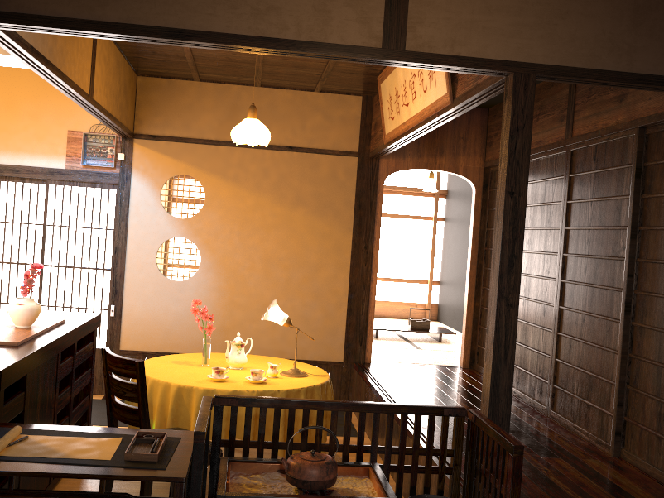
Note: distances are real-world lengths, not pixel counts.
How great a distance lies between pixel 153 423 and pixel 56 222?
4.85 meters

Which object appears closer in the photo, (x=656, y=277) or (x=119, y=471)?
(x=119, y=471)

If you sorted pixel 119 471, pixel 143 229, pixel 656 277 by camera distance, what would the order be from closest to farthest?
pixel 119 471, pixel 656 277, pixel 143 229

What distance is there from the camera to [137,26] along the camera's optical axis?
121 inches

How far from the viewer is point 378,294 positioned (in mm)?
15727

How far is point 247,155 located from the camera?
701cm

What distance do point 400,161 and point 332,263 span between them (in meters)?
1.20

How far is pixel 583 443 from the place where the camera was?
474 cm

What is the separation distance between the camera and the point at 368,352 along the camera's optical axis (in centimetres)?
719

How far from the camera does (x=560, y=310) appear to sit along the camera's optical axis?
5380 mm

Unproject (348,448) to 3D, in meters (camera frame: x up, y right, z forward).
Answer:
(-0.87, 0.07, 3.20)

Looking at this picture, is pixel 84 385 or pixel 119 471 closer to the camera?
pixel 119 471

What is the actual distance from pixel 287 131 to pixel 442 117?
2747 mm

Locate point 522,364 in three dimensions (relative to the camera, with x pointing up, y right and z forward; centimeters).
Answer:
(-95, 156, 604)

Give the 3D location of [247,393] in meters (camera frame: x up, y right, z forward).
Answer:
(-0.87, -0.51, 4.39)

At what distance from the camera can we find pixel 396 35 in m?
3.22

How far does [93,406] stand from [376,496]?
4.37 m

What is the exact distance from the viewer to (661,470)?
13.3 ft

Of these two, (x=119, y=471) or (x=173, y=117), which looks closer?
(x=119, y=471)

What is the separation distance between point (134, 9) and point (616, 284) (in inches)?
129

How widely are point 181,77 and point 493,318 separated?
4564mm

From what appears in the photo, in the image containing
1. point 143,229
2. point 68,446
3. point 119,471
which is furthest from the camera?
point 143,229

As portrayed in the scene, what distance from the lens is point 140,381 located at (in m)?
3.70
